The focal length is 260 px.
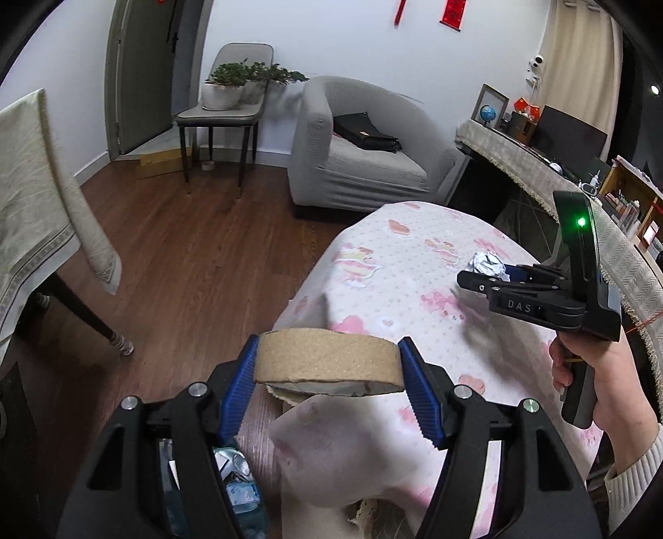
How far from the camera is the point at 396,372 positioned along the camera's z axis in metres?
0.099

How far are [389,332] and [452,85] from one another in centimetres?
171.7

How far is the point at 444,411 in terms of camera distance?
0.217 feet

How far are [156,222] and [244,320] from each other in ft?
2.278

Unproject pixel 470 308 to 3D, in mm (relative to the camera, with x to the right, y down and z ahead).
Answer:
(152, 37, 244)

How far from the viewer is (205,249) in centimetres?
92.1

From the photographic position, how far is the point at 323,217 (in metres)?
1.228

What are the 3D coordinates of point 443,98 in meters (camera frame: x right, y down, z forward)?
(0.726, -1.121, 1.212)

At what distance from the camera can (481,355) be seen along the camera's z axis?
0.203 metres

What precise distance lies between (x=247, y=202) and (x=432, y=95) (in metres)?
1.300

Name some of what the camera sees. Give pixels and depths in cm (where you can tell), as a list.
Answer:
- cardboard ring (329, 365)
- table (398, 265): 26.4 cm
- ball (487, 265): 22.4 cm

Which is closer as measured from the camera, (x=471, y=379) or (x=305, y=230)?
(x=471, y=379)

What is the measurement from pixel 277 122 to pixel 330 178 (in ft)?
2.383

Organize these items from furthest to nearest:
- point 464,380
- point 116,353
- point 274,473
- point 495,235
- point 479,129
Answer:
1. point 479,129
2. point 116,353
3. point 274,473
4. point 495,235
5. point 464,380

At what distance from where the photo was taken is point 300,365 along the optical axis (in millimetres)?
94

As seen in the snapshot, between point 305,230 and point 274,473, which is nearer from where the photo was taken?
point 274,473

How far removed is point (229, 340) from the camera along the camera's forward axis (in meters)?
0.697

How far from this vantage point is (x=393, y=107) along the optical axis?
1172 millimetres
